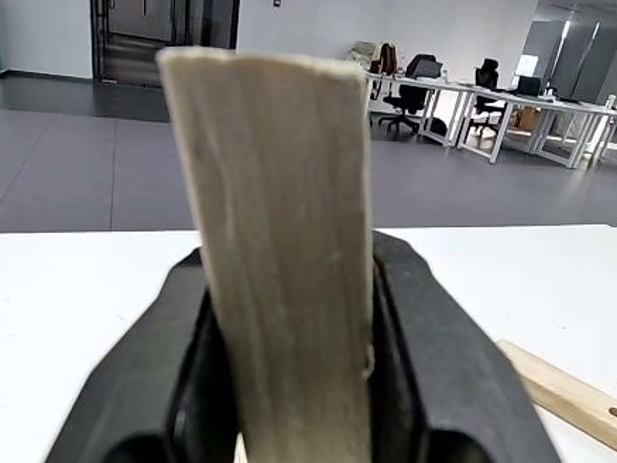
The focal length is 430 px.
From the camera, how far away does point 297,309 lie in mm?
65

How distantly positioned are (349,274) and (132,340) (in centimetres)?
3.2

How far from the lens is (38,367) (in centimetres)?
29.5

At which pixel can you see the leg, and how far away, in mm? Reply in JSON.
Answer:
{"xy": [284, 244], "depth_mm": 62}

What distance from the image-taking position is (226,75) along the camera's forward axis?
0.183 ft

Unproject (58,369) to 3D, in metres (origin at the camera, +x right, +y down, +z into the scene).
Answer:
(-0.167, 0.093, 0.297)

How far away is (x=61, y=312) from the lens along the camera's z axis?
350 millimetres

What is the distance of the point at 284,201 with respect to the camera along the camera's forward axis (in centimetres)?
6.0

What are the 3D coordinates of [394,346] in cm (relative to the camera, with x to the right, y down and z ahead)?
(1.2, 1.6, 6.0)

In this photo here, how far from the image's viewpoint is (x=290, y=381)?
0.07 metres

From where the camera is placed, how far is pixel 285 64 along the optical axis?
2.16 inches

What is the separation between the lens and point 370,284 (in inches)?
2.54

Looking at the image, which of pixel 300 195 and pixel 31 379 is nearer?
pixel 300 195

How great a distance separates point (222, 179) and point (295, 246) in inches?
0.55

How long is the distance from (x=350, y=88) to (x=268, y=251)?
2.5cm

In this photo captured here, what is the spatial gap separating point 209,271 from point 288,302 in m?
0.01
